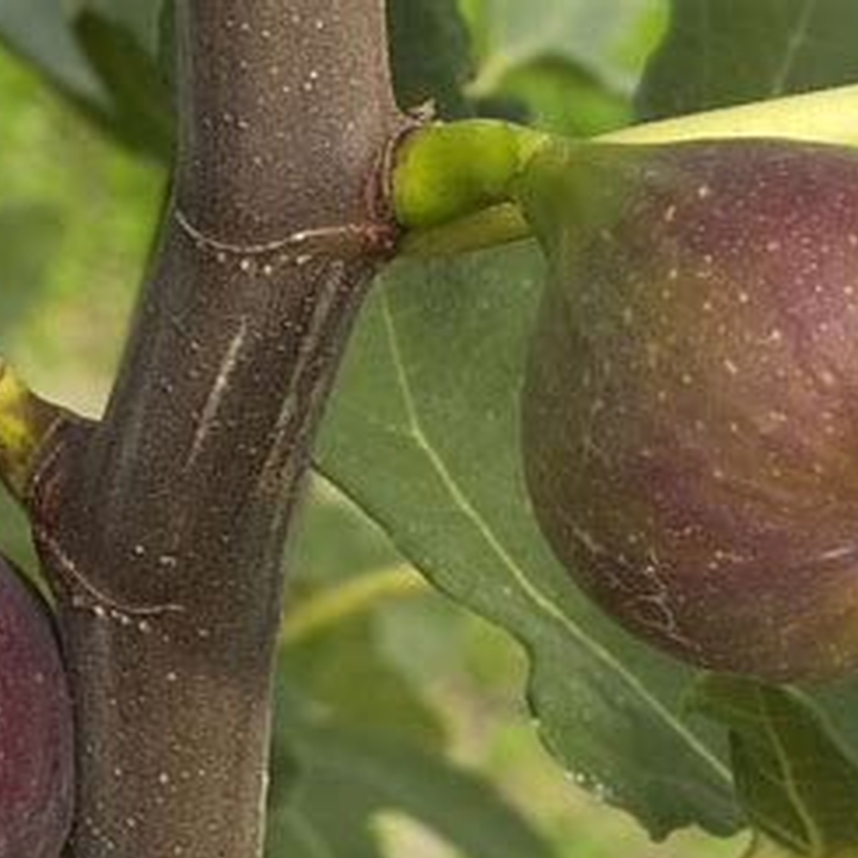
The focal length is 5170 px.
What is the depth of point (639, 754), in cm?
59.4
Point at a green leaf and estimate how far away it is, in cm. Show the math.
Location: (488, 530)
Endpoints: (376, 285), (670, 824)
Size in the image = √((670 − 376)² + (824 − 285)²) = 614 px
True size ≈ 7.0 cm
Depth = focal length × true size / size in the image = 5170 × 7.0 / 614 = 58.9 cm
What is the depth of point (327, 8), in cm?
46.7
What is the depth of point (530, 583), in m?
0.589
